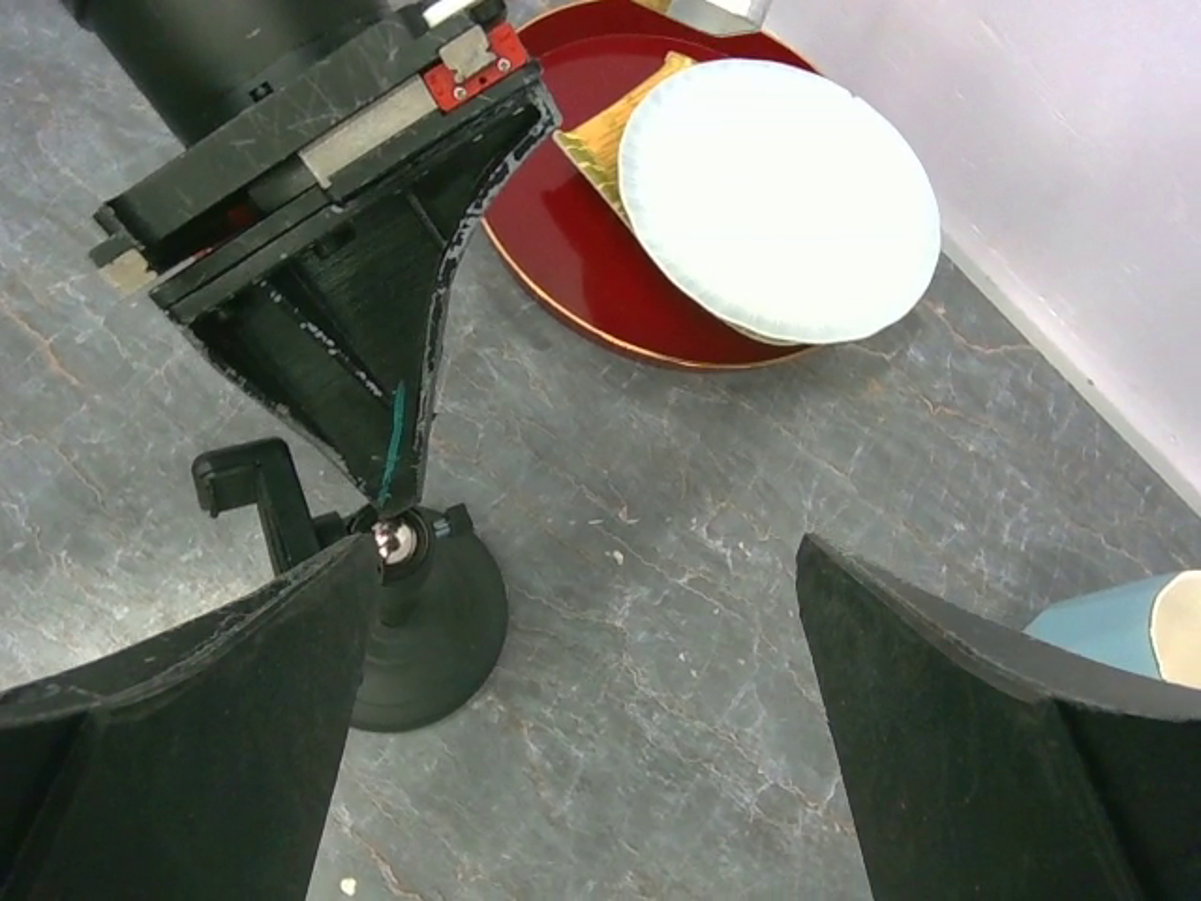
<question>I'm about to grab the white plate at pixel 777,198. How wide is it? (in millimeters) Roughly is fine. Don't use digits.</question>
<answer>two hundred six millimetres</answer>
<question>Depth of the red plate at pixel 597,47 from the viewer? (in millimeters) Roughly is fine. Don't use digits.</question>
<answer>five hundred thirty-six millimetres</answer>
